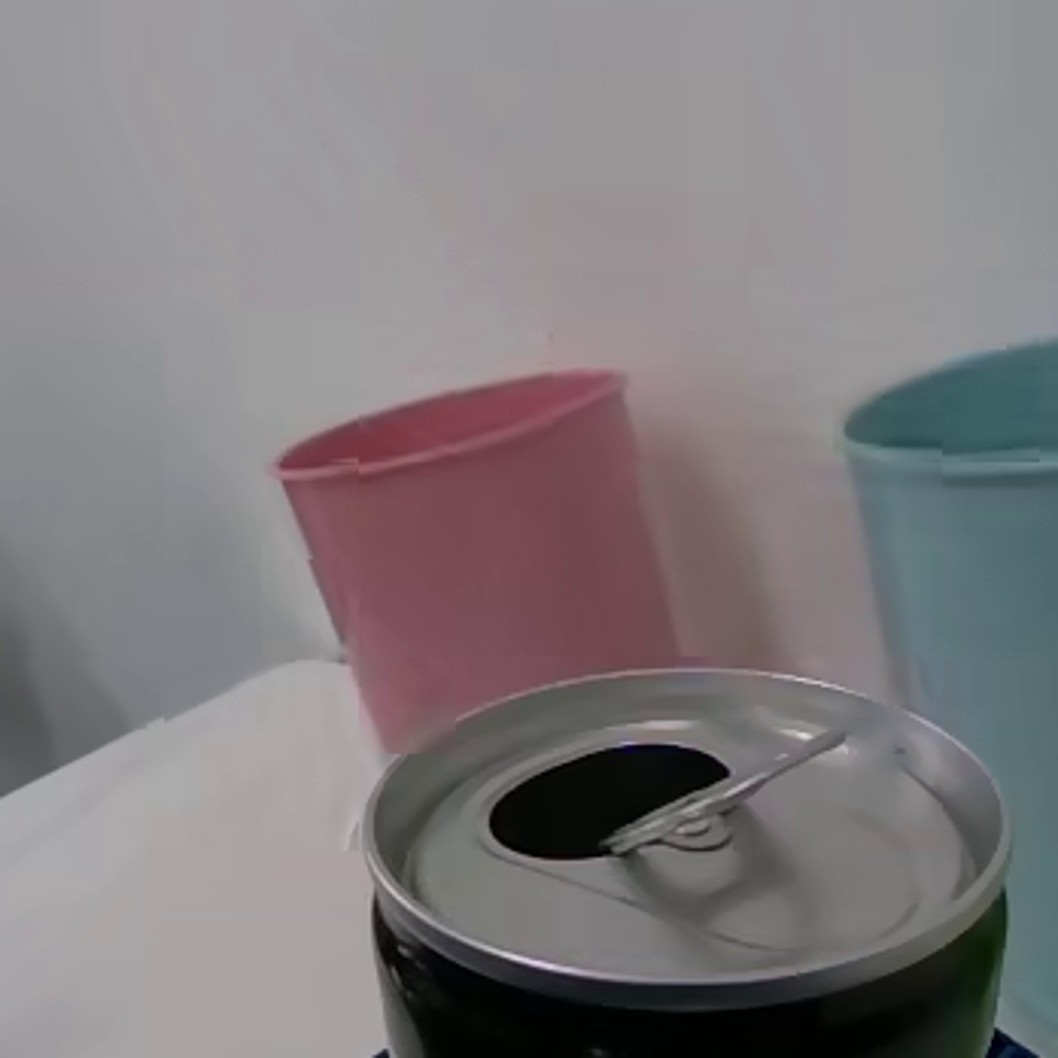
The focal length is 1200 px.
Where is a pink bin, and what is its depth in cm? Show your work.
Location: (442, 557)
Edges: (326, 602), (638, 502)
Apparent size = sqrt((638 - 326)^2 + (602 - 502)^2) = 328 px
True size ≈ 14.2 cm
Depth = focal length * true size / apparent size = 1200 * 14.2 / 328 = 52.0 cm
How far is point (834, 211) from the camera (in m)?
0.483
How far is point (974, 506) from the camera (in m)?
0.303
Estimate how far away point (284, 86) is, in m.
0.675
